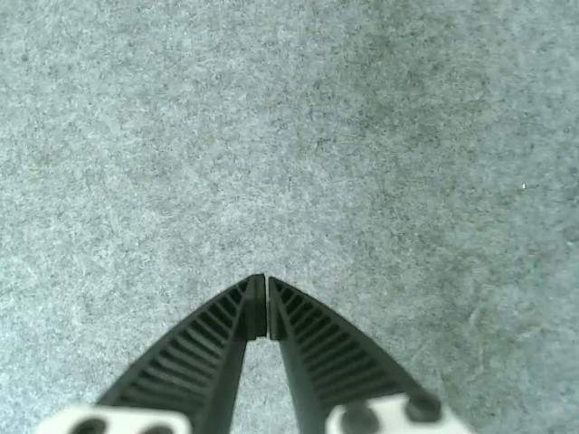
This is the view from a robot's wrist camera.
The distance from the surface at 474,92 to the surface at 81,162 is 245 mm.
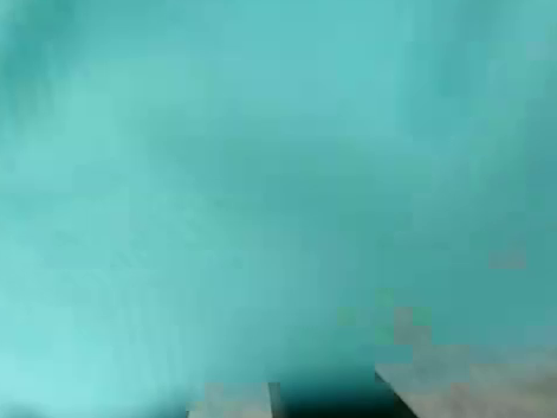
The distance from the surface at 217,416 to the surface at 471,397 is 81 mm.
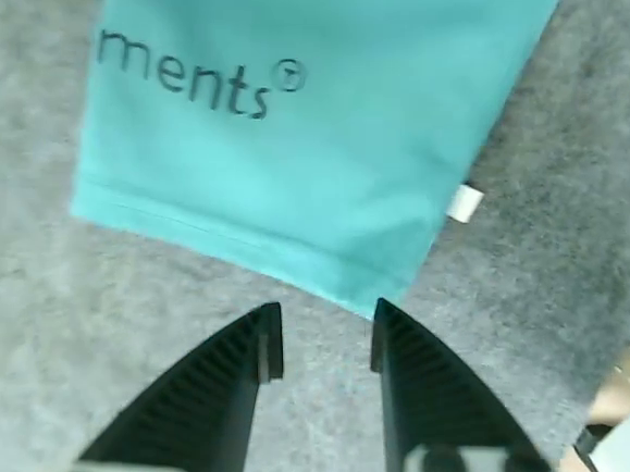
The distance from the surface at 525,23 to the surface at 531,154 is 48 mm.
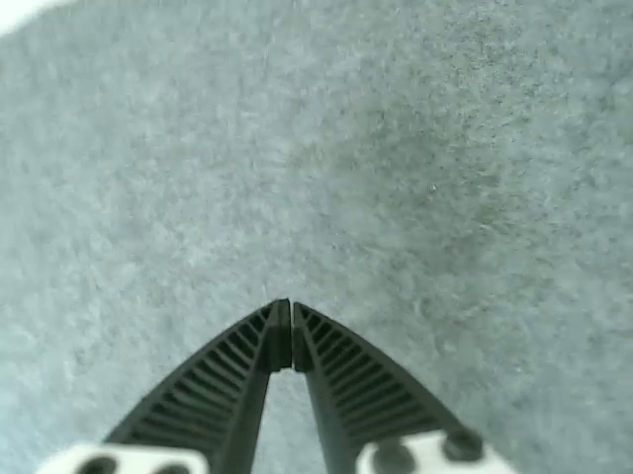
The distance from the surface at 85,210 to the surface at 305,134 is 177 mm.
